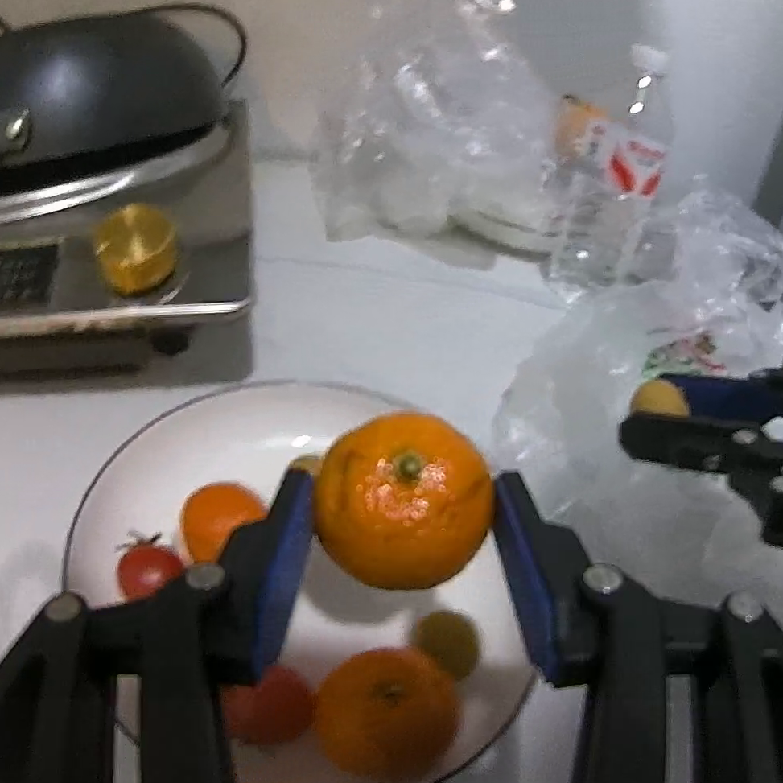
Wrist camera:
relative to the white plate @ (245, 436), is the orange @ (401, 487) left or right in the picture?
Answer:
right
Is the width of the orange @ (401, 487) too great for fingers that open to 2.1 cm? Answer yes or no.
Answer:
yes
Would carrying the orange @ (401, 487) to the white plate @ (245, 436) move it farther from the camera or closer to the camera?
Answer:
farther
